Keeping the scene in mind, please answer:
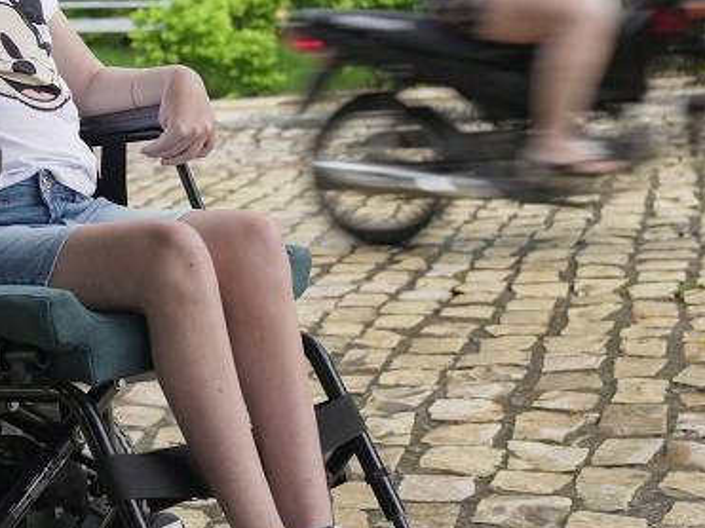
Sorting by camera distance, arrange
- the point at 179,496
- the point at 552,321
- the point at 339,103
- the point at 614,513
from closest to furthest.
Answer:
the point at 179,496 < the point at 614,513 < the point at 552,321 < the point at 339,103

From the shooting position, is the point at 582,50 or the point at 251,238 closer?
the point at 251,238

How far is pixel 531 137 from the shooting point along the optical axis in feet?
23.4

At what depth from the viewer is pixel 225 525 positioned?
13.9 feet

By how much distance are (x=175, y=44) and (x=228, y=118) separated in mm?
1814

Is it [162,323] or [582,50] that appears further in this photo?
[582,50]

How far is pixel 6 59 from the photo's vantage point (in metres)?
3.36

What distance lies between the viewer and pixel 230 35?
13568mm

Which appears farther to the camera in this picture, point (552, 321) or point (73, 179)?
point (552, 321)

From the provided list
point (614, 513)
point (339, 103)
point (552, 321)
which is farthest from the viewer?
point (339, 103)

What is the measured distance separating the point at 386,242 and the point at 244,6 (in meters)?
6.72

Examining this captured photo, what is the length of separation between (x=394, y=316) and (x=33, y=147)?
10.2ft

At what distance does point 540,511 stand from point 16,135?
1596 millimetres

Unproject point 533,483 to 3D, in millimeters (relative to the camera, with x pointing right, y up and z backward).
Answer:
(419, -511, -4456)

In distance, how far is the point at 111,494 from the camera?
2.80 m

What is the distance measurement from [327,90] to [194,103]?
418 centimetres

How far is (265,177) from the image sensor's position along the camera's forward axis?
970 centimetres

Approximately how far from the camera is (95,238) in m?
2.98

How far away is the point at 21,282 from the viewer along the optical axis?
3.05 metres

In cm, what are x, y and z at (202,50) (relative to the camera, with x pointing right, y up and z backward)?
(-108, 155, -1349)

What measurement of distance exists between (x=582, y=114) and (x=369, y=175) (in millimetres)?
841

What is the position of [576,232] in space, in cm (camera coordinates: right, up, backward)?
(92, 13, -778)

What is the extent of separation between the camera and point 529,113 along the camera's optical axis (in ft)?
23.4
